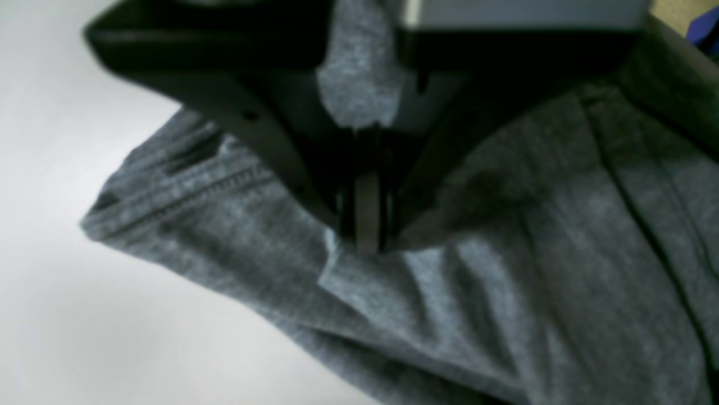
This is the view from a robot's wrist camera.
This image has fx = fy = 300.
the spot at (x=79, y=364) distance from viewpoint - 0.203 m.
